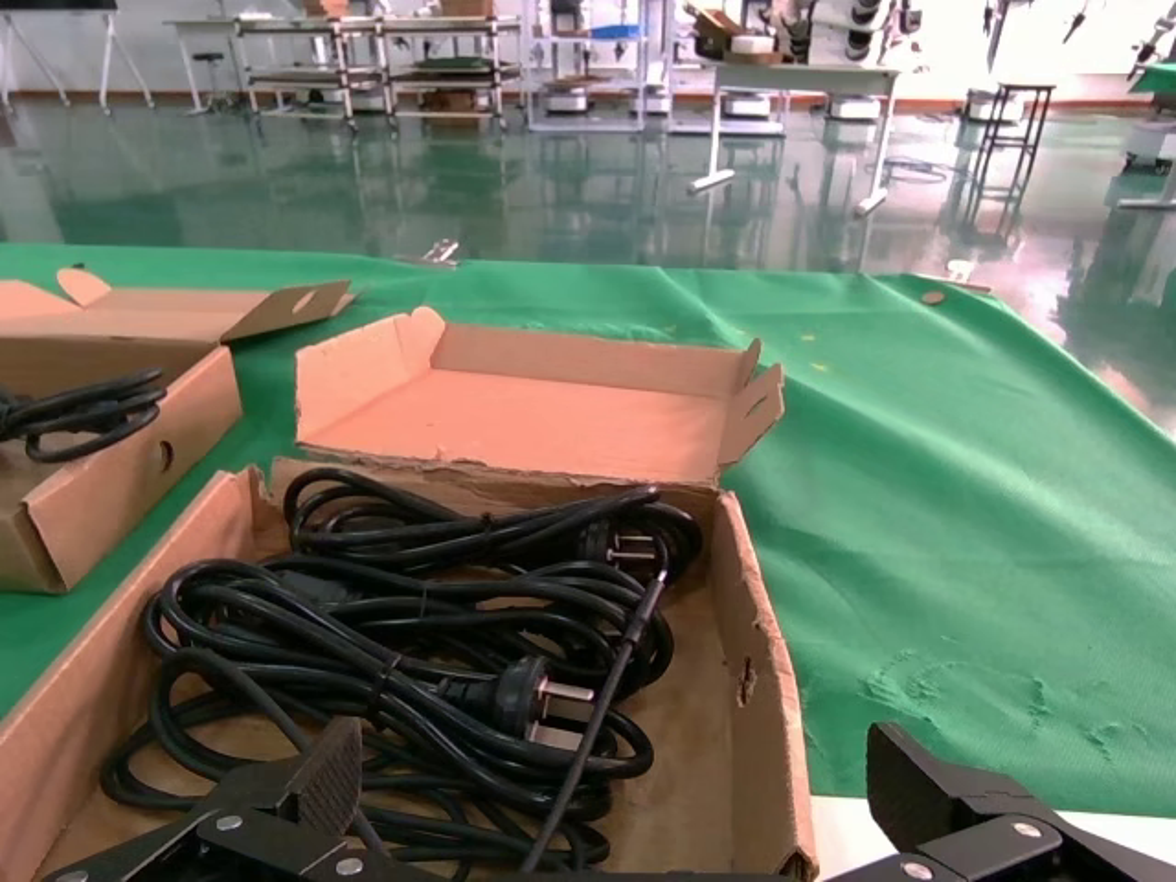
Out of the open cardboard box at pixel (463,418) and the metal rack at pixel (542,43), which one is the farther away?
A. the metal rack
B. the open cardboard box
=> A.
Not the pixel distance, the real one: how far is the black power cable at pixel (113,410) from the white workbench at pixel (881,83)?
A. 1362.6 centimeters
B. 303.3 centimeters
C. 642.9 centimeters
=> B.
